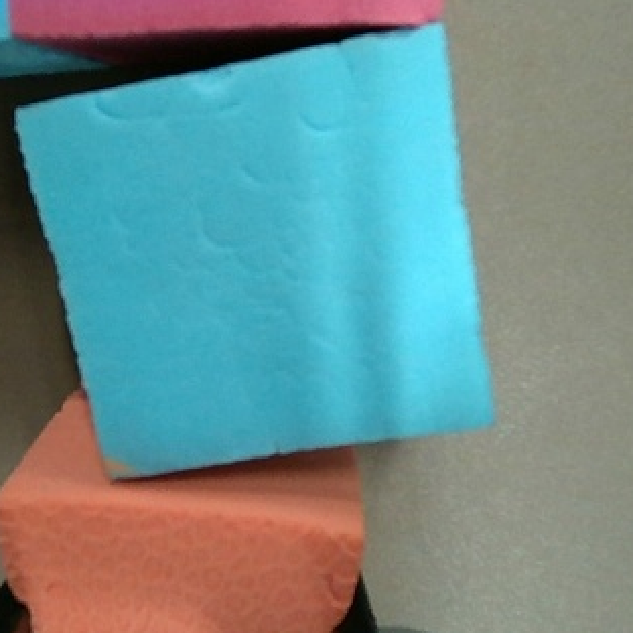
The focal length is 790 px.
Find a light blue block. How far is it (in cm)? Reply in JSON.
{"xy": [258, 220], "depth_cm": 11.2}
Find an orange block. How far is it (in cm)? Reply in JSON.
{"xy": [189, 595], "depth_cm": 12.9}
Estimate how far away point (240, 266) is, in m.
0.114
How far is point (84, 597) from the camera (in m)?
0.131
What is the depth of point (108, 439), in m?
0.123
